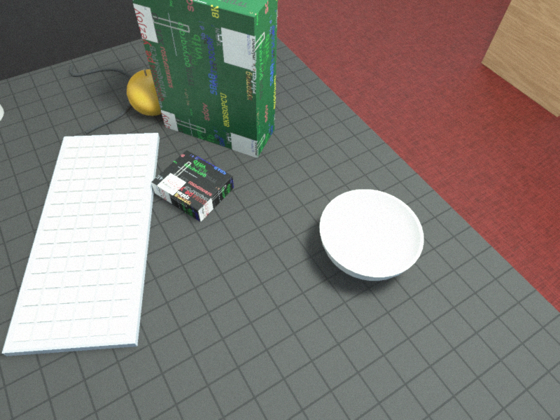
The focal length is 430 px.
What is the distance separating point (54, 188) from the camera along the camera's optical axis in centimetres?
53.9

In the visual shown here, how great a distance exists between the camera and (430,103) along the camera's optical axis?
189.7 cm

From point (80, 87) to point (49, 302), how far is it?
37.6 centimetres

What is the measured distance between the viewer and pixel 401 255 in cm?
49.8

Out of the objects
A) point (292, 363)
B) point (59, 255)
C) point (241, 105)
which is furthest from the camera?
point (241, 105)

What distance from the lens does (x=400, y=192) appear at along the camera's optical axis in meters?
0.57

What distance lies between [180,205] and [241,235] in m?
0.09

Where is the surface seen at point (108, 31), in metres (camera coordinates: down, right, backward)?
(-0.448, -0.430, -1.069)

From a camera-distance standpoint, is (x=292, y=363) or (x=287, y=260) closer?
(x=292, y=363)

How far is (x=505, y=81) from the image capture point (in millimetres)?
2000

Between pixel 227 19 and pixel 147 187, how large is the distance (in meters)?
0.23

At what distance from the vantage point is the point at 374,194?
51.3 centimetres

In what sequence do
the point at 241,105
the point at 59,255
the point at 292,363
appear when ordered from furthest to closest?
1. the point at 241,105
2. the point at 59,255
3. the point at 292,363

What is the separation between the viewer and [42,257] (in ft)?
1.58

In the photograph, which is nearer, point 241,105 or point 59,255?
point 59,255

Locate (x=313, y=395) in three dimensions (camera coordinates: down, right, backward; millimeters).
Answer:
(184, 34, -422)

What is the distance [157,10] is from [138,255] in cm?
27.5

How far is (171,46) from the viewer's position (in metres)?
0.50

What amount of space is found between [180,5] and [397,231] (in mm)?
352

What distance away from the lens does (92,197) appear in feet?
1.75

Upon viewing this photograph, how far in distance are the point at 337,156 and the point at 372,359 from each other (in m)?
0.28

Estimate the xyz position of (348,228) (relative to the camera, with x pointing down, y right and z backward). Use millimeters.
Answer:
(23, 85, -529)
